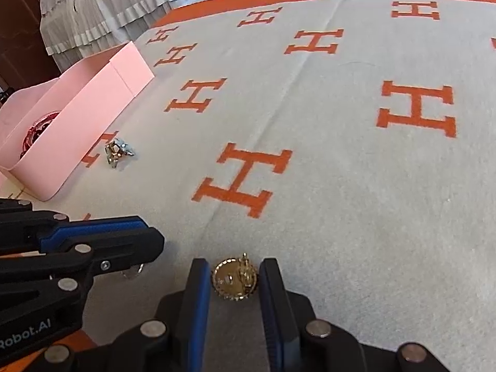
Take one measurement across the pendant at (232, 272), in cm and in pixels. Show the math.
Real size: about 1.8 cm
Opposite edges: (229, 257), (240, 300)
Size in the image = sqrt((240 - 229)^2 + (300 - 257)^2) = 44 px
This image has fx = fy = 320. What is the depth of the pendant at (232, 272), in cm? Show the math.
Distance = focal length * real size / size in the image = 320 * 1.8 / 44 = 13.1 cm
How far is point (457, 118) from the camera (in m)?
0.138
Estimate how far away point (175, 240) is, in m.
0.164
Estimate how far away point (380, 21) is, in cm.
22.8
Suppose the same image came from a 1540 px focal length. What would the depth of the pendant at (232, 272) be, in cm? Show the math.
Distance = focal length * real size / size in the image = 1540 * 1.8 / 44 = 63.0 cm
